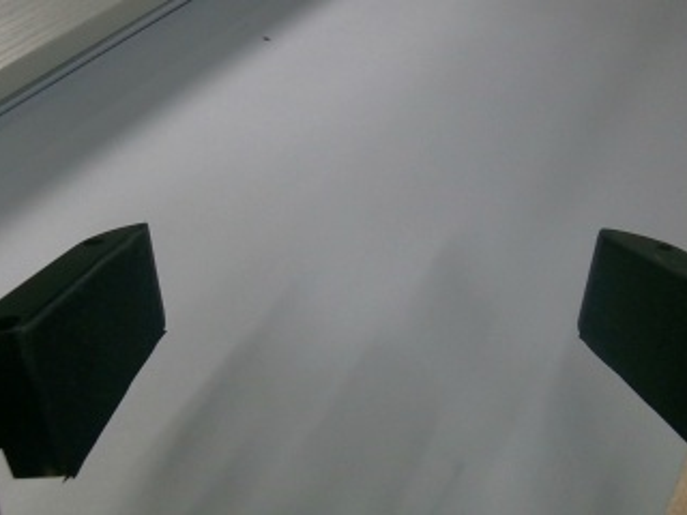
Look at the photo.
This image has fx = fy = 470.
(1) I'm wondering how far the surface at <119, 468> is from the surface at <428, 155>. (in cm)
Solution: 13.4 cm
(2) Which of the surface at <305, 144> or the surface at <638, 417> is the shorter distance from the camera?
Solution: The surface at <638, 417>
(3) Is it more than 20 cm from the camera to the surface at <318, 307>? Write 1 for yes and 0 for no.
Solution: 0
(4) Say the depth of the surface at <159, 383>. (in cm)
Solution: 12.4 cm
